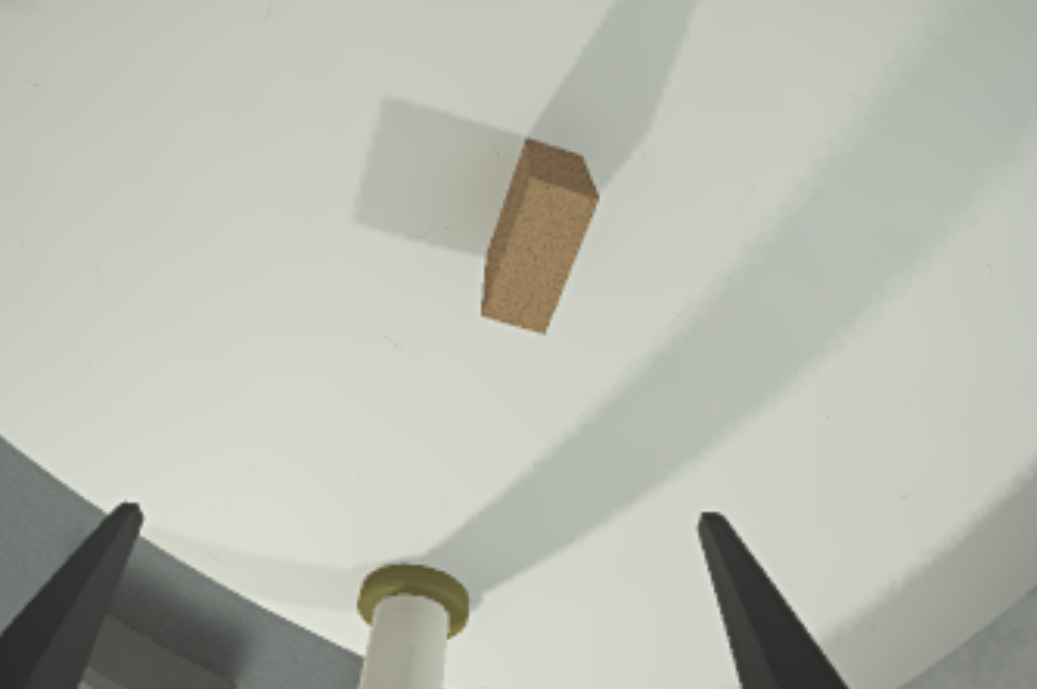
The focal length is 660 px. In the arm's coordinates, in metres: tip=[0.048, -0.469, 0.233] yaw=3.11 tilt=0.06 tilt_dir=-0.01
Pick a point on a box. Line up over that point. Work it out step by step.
Box: pixel (538, 237)
Going straight down, the gripper lands at: (480, 139)
Error right in the picture ≈ 0.028 m
Error up in the picture ≈ -0.026 m
Picture right, in the arm's axes = (cos(yaw), sin(yaw)) = (cos(3.11), sin(3.11)) = (-1.000, 0.032)
Picture up, in the arm's axes = (-sin(yaw), cos(yaw)) = (-0.032, -1.000)
Move = error right × picture right + error up × picture up = 0.028 × (-1.000, 0.032) + (-0.026) × (-0.032, -1.000) = (-0.027, 0.027) m
Goal = tip + move = (0.048, -0.469) + (-0.027, 0.027) = (0.021, -0.442) m
Length of the move = √((-0.027)² + 0.027²) = 0.038 m
Already lined up (within 0.02 m)? 0.038 ≥ 0.02, so no
